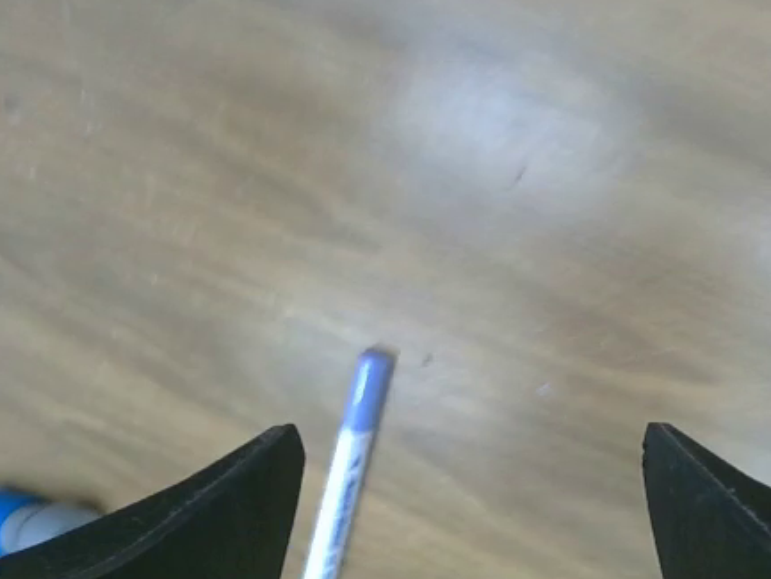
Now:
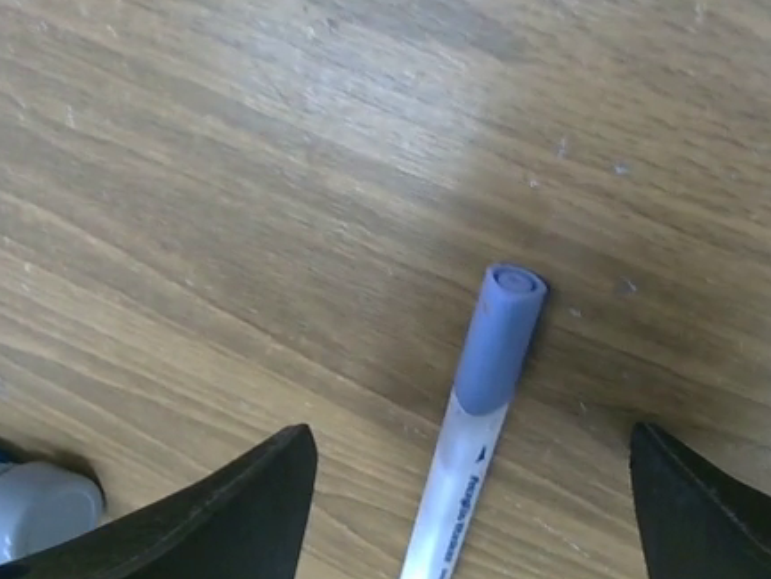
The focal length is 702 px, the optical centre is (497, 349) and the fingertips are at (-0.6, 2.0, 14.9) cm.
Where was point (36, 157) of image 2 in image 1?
[129, 300]
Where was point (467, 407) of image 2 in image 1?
[352, 429]
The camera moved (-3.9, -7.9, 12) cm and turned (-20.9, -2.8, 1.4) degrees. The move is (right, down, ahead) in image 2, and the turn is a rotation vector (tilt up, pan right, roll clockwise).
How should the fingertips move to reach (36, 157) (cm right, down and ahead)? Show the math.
Same point in image 1: (129, 300)
Lens distortion: small
With the camera's turn undone = (129, 300) rotated by (20.9, 2.8, -1.4) degrees = (135, 38)
Shift in y = 38 − 157 = -119 px
Pixels from centre = 38 − 349 = -311 px
Depth = (focal length × move down − pixels from centre × move ahead) ÷ shift = (702 × (-7.9) − (-311) × 12) ÷ (-119) = (-5545.8 − (-3732)) ÷ (-119) = -1813.8 ÷ (-119) = 15.2 cm
Right of the camera ≈ -10.1 cm
Down from the camera ≈ -4.2 cm
Offset = (right, down, depth) − fingertips = (-10.1, -4.2, 15.2) − (-0.6, 2.0, 14.9) = (-9.5, -6.2, 0.3) cm
Would the fingertips close on that exact spot? no
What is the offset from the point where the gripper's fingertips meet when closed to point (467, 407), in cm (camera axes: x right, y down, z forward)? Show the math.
Same point in image 1: (352, 429)
Lens distortion: small
With the camera's turn undone = (352, 429) rotated by (20.9, 2.8, -1.4) degrees = (383, 172)
Shift in y = 172 − 407 = -235 px
Pixels from centre = 172 − 349 = -177 px
Depth = (focal length × move down − pixels from centre × move ahead) ÷ shift = (702 × (-7.9) − (-177) × 12) ÷ (-235) = (-5545.8 − (-2124)) ÷ (-235) = -3421.8 ÷ (-235) = 14.6 cm
Right of the camera = (x − centre x) × depth ÷ focal length = (467 − 497) × 14.6 ÷ 702 = -0.6 cm
Down from the camera = (y − centre y) × depth ÷ focal length = (407 − 349) × 14.6 ÷ 702 = 1.2 cm
Offset = (right, down, depth) − fingertips = (-0.6, 1.2, 14.6) − (-0.6, 2.0, 14.9) = (0.0, -0.8, -0.3) cm
Would the fingertips close on that exact spot? yes
